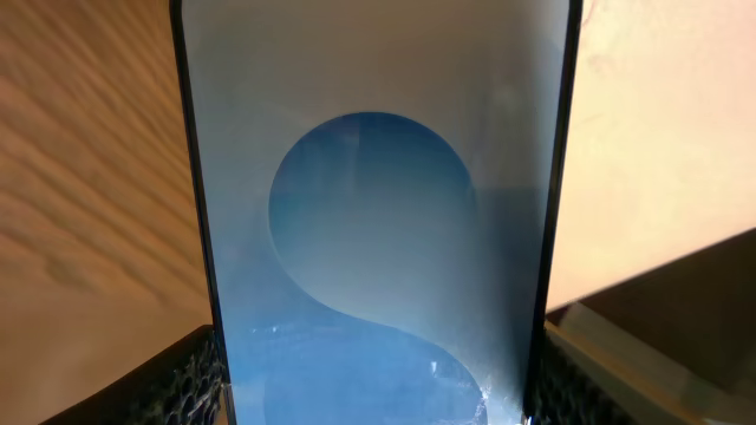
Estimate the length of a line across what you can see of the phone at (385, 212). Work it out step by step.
Physical size ≈ 7.6 cm
Edges: (199, 212), (555, 212)
Size in the image = 555 - 199 = 356 px
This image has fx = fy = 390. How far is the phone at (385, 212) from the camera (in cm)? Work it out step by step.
Depth = focal length · physical size / size in the image = 390 · 7.6 / 356 = 8.3 cm
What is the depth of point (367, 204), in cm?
8.1
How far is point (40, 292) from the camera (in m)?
0.196
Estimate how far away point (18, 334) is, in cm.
19.9
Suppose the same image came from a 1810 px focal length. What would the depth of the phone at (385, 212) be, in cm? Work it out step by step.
Depth = focal length · physical size / size in the image = 1810 · 7.6 / 356 = 38.6 cm
